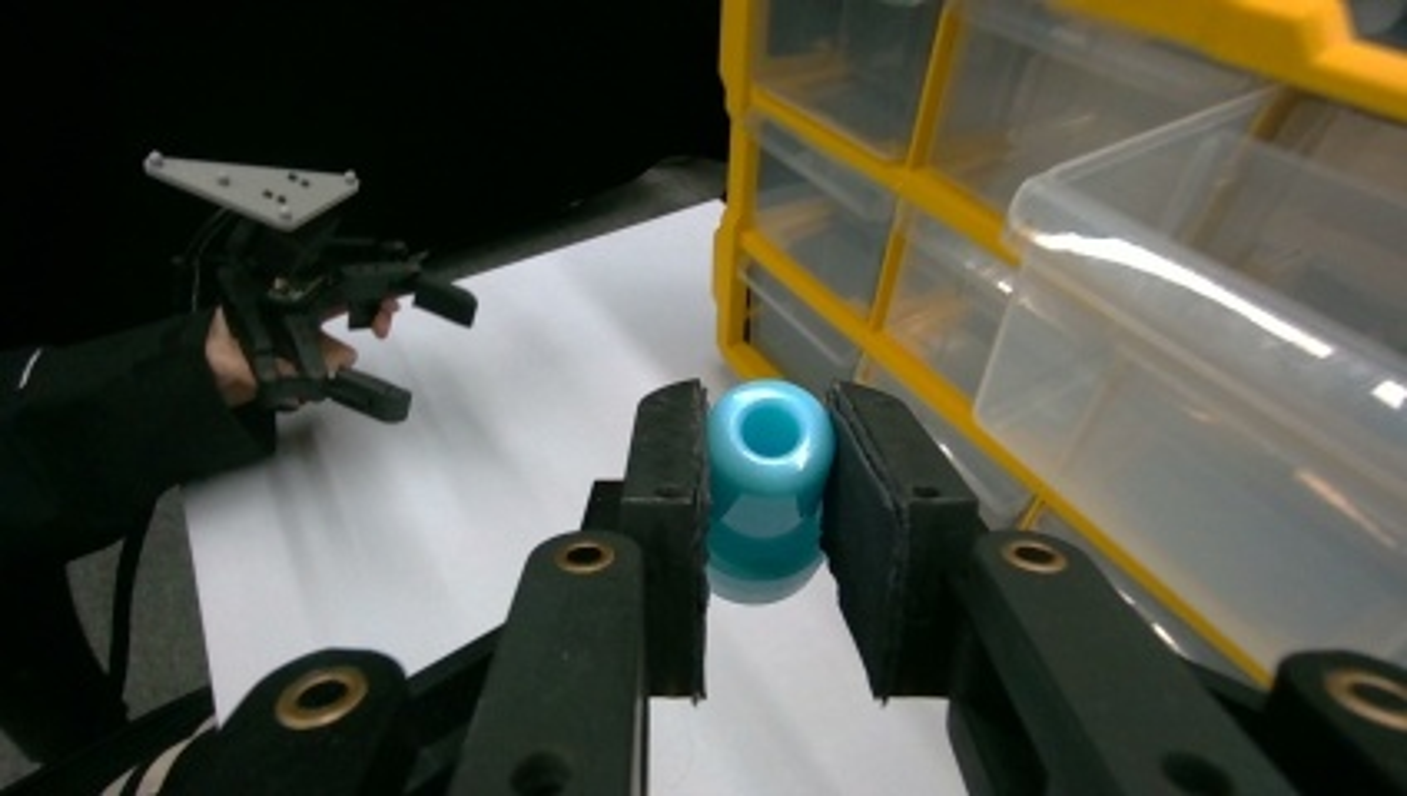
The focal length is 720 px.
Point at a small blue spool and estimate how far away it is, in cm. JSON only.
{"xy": [764, 489], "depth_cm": 9.2}
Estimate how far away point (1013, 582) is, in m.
0.07
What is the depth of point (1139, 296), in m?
0.15
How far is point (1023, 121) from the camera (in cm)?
27.1
